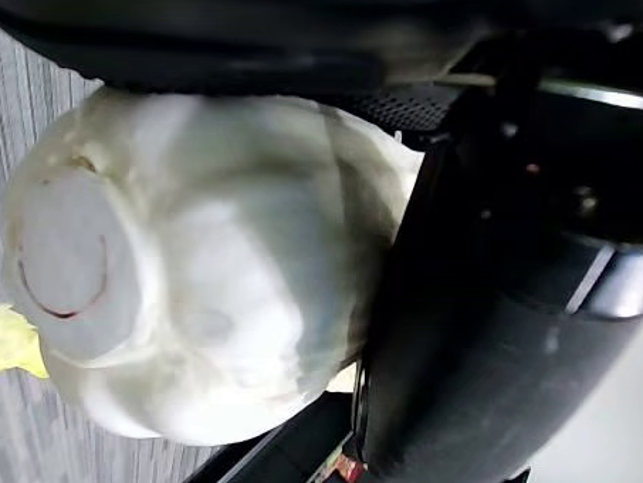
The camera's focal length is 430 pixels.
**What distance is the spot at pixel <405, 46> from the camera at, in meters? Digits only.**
0.065

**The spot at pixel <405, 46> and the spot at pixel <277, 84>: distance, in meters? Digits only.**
0.020

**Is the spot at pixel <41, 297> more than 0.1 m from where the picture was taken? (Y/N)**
N

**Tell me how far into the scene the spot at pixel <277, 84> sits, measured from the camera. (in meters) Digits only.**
0.068

